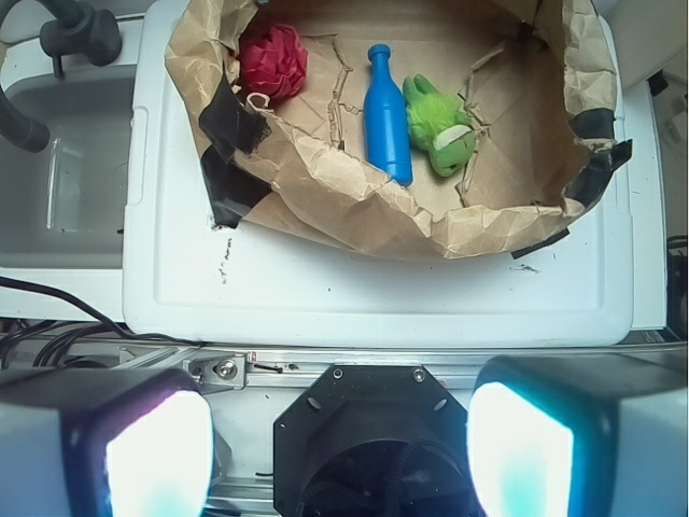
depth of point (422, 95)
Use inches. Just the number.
11.0
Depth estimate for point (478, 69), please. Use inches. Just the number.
11.4
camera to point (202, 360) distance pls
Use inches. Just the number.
11.3
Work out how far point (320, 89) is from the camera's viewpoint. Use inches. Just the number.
11.7
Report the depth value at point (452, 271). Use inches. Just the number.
11.4
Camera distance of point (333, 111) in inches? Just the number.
11.6
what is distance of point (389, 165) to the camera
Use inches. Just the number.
10.5
